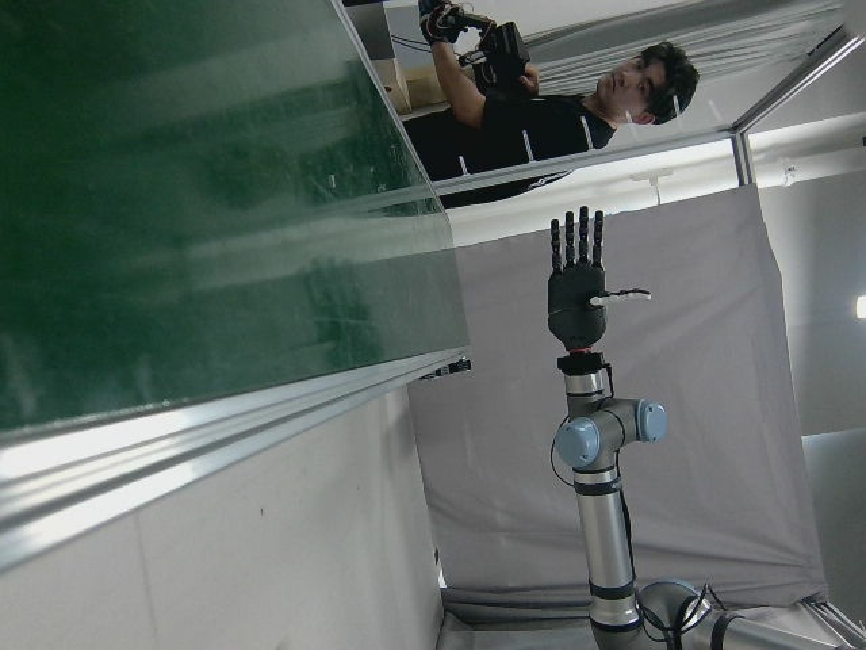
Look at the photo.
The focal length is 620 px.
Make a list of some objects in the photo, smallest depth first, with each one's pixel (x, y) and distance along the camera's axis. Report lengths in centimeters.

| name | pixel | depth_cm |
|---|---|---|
| black glove | [578, 324] | 117.1 |
| gray curtain | [723, 501] | 152.7 |

